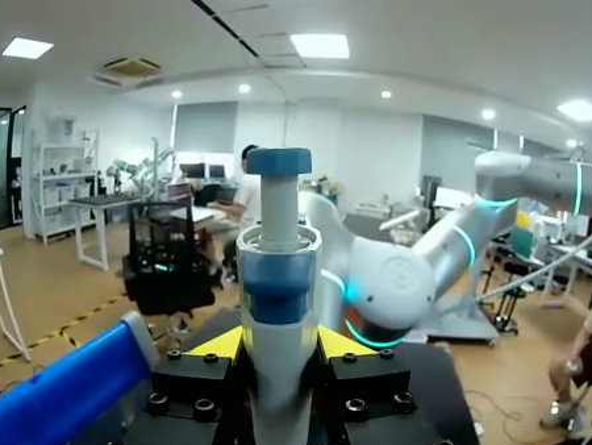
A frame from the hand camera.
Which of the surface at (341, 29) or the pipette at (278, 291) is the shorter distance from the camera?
The pipette at (278, 291).

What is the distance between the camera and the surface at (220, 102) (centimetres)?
Maybe 547.7 cm.

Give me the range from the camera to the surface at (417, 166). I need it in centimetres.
Looks like 495.0 cm.

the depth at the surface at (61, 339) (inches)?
About 51.0 in.

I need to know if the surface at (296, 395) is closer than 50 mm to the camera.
No

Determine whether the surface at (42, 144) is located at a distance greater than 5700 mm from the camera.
No

